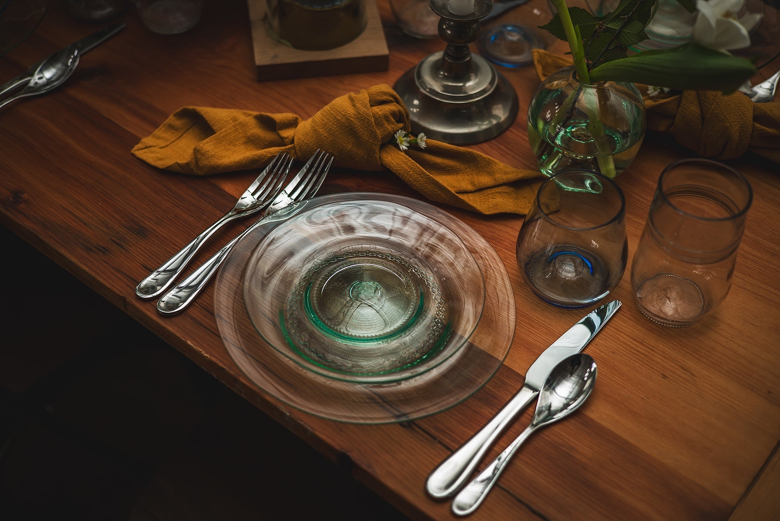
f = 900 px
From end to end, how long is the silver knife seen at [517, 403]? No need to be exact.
Estimated 227 mm.
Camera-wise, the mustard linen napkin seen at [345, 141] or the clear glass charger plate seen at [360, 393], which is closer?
The nearer one is the clear glass charger plate.
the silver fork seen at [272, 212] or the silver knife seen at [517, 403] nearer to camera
Closer: the silver knife
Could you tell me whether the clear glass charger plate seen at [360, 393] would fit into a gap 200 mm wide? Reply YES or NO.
NO.
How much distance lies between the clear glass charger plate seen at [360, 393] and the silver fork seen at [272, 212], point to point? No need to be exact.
Approximately 232 mm.
